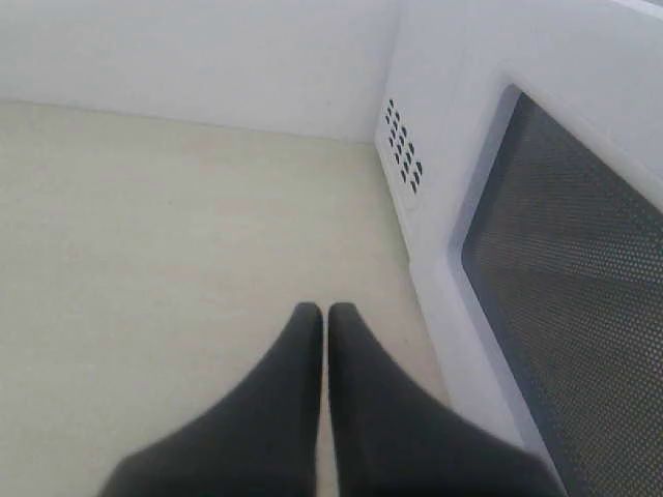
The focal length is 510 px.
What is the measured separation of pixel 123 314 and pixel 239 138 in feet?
1.087

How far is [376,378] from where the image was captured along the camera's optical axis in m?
0.080

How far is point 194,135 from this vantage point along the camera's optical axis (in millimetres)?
635

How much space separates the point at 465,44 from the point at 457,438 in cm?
36.4

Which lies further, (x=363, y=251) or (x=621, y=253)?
(x=363, y=251)

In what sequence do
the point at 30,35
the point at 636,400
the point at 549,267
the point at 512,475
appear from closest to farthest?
1. the point at 512,475
2. the point at 636,400
3. the point at 549,267
4. the point at 30,35

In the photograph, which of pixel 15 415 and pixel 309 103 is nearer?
pixel 15 415

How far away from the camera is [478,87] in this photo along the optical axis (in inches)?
13.59

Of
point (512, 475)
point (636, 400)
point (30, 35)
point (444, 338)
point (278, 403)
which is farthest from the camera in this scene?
point (30, 35)

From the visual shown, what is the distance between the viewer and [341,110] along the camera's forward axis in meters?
0.650

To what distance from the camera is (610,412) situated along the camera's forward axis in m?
0.208

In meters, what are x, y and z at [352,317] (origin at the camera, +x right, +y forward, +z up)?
(0.005, 0.102, -0.018)

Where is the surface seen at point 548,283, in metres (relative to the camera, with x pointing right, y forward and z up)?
(0.109, 0.255, -0.029)

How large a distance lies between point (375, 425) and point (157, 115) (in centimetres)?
63.5

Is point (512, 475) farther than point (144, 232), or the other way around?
point (144, 232)

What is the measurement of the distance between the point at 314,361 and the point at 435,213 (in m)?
0.331

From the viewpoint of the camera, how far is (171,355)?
0.344 m

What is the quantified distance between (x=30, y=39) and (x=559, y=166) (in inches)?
22.73

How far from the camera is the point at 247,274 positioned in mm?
426

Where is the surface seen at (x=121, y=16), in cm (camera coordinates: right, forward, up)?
(-22.8, 56.5, 23.0)

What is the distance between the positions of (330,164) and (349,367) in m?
0.552

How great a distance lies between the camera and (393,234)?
51.4 cm

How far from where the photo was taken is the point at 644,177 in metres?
0.192
